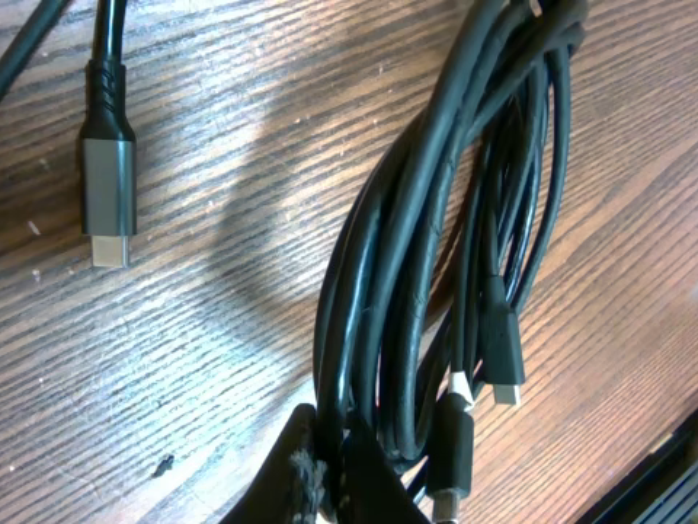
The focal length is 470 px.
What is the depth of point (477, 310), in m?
0.15
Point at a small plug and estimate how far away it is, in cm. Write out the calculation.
Position in the image: (503, 366)
Edges: (482, 340), (519, 340)
Size in pixels = 519 − 482 = 37 px
Physical size ≈ 1.2 cm
Depth = focal length × physical size ÷ size in pixels = 470 × 1.2 ÷ 37 = 15.2 cm
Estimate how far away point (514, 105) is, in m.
0.14
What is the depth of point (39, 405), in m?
0.12
